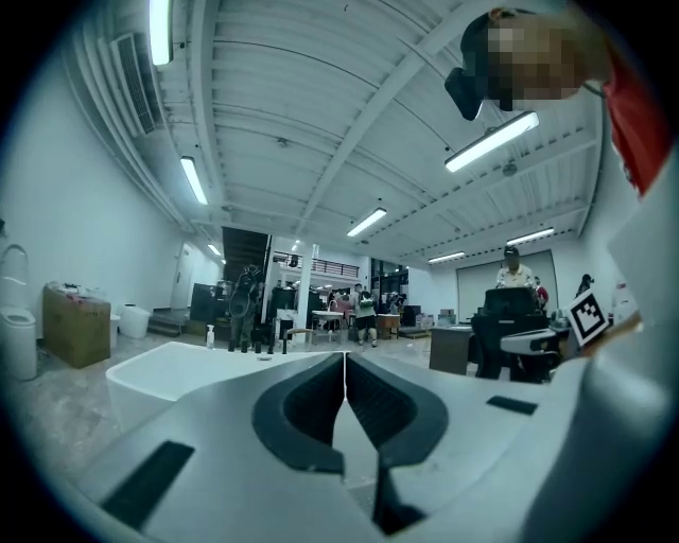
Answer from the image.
From the lens, the point at (283, 228) is about 13.1 feet away.
From the lens, the point at (262, 223) is about 12.3 feet away.
From the lens, the point at (414, 245) is about 15.3 feet away.
From the lens, the point at (348, 342) is about 13.5 feet away.
From the lens, the point at (421, 164) is about 6.1 feet away.
From the lens, the point at (208, 310) is about 9.5 feet away.
The range from the camera to the point at (251, 225) is 12.1 feet.
The distance separating the point at (348, 342) and the point at (262, 223) is roughly 12.6 feet.
